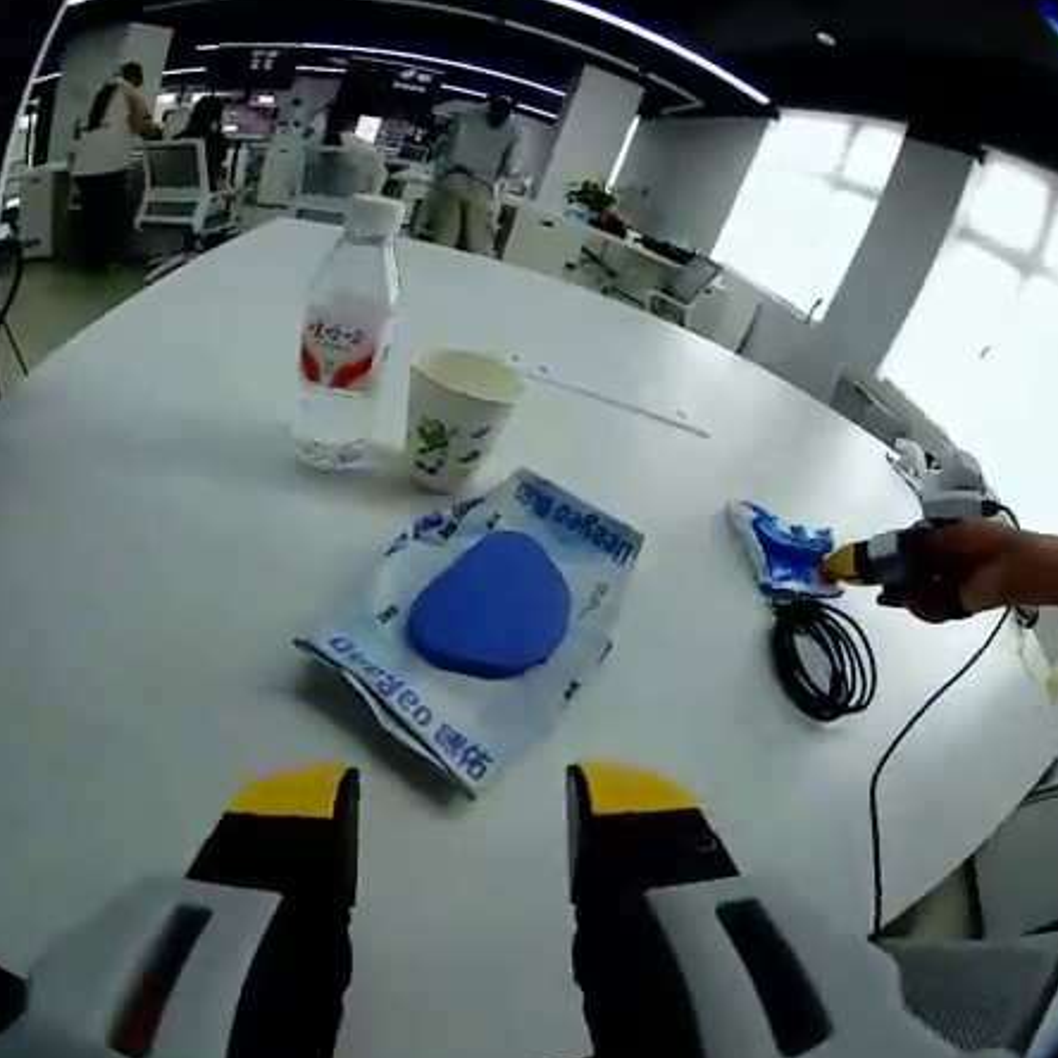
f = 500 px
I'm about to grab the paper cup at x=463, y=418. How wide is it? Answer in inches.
2.3 in.
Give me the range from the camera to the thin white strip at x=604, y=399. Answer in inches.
21.5 in.
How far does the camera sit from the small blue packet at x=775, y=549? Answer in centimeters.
39.3 cm.
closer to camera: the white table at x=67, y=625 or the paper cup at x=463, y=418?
The white table.
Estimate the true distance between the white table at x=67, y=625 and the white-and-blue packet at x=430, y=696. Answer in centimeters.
18.8 cm.
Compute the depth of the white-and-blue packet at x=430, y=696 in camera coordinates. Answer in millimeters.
217 mm.
